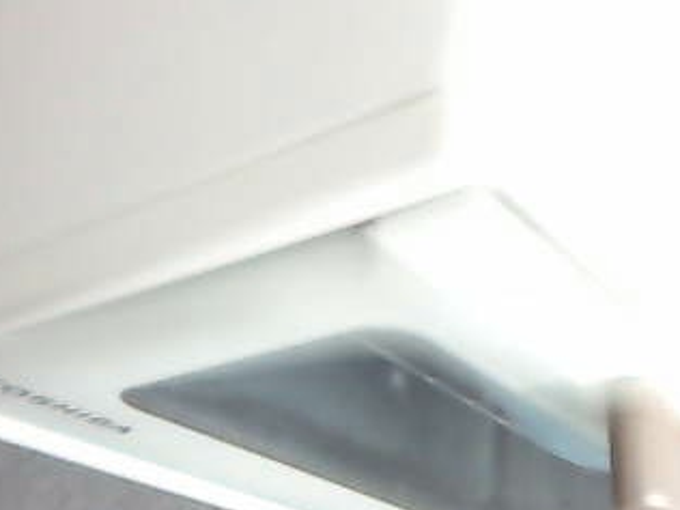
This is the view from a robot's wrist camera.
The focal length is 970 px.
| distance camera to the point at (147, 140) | 7.4 in |
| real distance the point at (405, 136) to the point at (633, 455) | 3.4 in |
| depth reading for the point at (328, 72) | 6.2 in |
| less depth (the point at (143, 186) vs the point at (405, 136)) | The point at (405, 136) |
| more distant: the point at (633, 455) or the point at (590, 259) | The point at (633, 455) |
